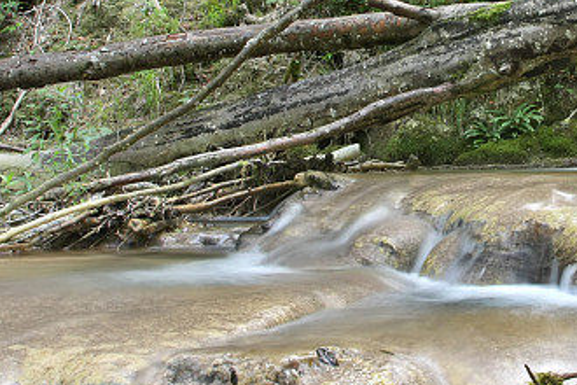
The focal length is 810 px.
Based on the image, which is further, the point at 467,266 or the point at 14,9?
the point at 14,9

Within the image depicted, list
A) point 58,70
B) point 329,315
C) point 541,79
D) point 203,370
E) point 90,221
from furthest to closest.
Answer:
point 541,79 → point 90,221 → point 58,70 → point 329,315 → point 203,370

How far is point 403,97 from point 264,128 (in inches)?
59.6

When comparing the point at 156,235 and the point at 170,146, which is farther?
the point at 156,235

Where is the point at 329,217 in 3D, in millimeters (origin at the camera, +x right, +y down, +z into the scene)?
(325, 187, 6285)

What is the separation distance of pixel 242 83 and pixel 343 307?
4.72 meters

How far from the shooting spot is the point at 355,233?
5900 millimetres

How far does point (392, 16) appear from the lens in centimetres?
489

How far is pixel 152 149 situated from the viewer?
5.72 meters

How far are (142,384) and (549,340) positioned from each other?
1.75 metres

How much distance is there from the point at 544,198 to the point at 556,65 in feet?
3.05

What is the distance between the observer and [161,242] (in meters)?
7.12

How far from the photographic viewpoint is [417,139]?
881 centimetres

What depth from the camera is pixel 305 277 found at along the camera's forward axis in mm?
5216

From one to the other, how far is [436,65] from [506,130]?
4364 millimetres

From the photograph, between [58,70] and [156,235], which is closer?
[58,70]

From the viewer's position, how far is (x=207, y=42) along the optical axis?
504 centimetres

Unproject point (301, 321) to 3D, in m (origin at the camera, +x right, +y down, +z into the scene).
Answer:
(0.08, 0.65, 4.31)

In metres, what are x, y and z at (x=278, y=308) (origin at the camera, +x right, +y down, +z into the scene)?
(-0.03, 0.59, 4.40)

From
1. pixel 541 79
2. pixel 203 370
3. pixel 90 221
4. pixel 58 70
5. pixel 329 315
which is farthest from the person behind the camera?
pixel 541 79

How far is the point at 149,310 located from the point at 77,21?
5.51 m

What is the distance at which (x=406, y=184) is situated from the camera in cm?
658

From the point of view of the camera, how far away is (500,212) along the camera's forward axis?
5049mm
